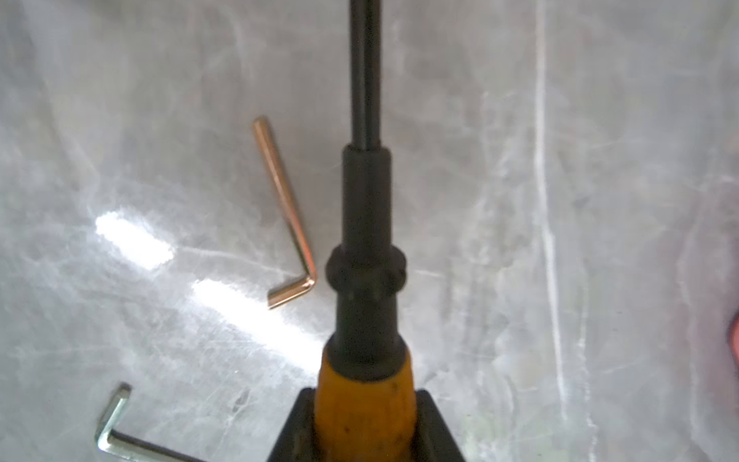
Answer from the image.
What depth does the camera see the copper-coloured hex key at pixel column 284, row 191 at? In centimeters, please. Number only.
13.6
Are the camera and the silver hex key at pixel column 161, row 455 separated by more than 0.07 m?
Yes
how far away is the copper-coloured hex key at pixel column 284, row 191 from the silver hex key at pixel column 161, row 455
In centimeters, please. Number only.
12.3
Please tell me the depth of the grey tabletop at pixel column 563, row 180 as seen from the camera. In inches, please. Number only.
6.8
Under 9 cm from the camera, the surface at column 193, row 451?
No
